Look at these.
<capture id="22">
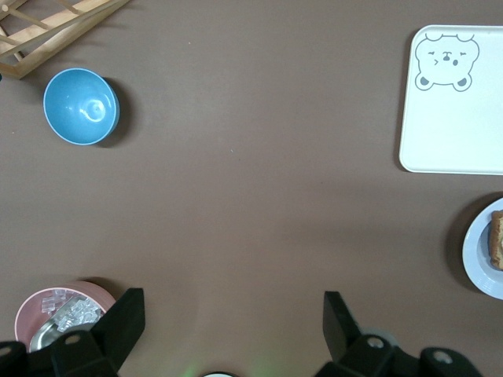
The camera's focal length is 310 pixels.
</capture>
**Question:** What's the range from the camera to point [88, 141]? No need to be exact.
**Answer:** roughly 568mm

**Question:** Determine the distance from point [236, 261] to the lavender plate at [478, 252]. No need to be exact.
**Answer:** roughly 483mm

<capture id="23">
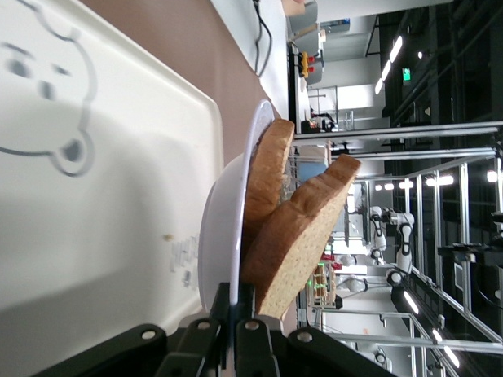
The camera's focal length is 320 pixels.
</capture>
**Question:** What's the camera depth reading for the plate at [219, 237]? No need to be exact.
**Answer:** roughly 161mm

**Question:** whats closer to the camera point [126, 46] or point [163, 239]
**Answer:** point [126, 46]

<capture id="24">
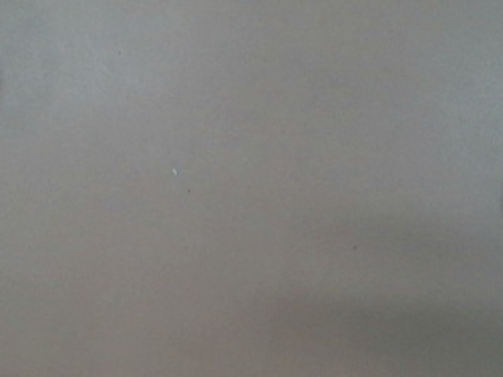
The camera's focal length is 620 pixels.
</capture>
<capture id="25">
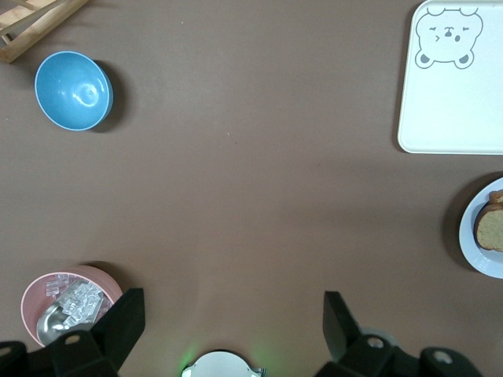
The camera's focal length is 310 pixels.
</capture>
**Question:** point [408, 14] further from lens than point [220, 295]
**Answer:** no

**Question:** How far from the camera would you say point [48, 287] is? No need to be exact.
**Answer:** roughly 626mm

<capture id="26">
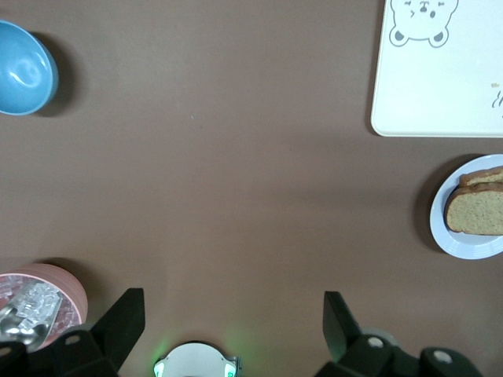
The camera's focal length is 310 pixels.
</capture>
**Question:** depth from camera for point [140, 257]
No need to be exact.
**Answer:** roughly 620mm

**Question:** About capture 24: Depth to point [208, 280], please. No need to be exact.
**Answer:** roughly 609mm

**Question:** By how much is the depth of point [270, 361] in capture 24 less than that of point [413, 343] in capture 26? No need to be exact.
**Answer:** 102mm

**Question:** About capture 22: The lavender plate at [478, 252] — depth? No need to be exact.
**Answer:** roughly 595mm

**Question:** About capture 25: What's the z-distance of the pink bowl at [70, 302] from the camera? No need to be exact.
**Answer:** roughly 623mm

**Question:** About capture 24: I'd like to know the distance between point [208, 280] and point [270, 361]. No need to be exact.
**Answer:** roughly 104mm

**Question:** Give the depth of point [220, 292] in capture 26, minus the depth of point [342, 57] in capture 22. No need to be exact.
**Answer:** 88mm

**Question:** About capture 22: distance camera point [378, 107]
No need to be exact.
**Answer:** roughly 578mm

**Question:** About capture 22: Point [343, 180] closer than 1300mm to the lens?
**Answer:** yes

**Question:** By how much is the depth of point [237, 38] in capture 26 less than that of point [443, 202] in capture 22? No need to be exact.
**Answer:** 94mm

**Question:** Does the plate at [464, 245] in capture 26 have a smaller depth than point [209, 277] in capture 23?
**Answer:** no

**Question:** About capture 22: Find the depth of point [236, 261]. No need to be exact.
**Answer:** roughly 637mm

